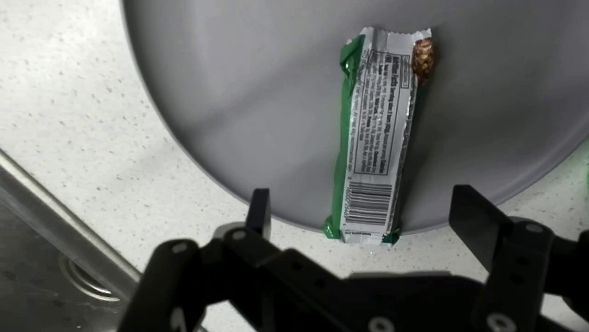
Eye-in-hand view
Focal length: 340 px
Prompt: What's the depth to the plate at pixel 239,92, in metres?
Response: Approximately 0.21 m.

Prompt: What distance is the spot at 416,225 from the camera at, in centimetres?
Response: Roughly 23 cm from the viewpoint.

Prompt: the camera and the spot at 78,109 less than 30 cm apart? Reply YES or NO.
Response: YES.

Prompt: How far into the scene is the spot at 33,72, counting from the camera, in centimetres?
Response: It's about 22 cm away.

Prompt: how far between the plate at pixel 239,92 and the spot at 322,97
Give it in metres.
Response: About 0.05 m, straight-line.

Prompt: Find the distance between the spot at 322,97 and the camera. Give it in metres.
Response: Around 0.20 m.

